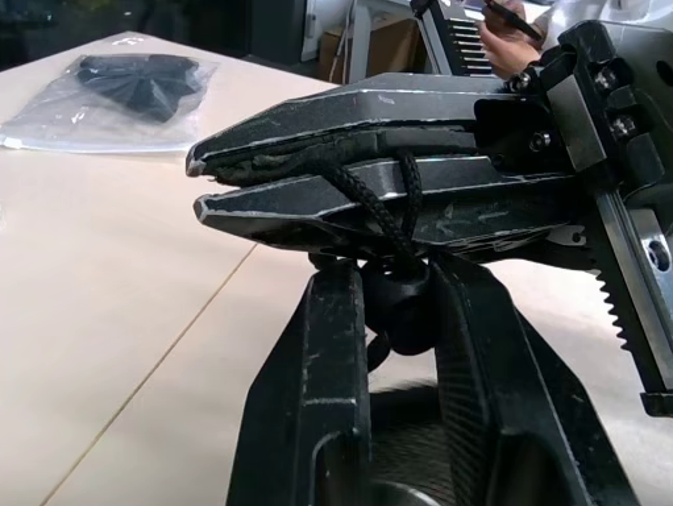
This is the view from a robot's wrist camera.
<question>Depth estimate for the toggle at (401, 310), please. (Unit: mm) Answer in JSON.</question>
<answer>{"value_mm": 89}</answer>
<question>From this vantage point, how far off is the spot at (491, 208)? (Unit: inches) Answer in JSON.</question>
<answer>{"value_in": 4.0}</answer>
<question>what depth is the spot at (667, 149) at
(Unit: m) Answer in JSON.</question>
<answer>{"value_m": 0.101}</answer>
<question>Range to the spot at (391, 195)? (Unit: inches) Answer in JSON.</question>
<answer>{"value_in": 3.4}</answer>
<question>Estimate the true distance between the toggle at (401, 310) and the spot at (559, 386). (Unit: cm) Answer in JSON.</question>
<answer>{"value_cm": 2.9}</answer>
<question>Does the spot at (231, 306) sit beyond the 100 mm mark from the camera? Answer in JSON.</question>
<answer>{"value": true}</answer>
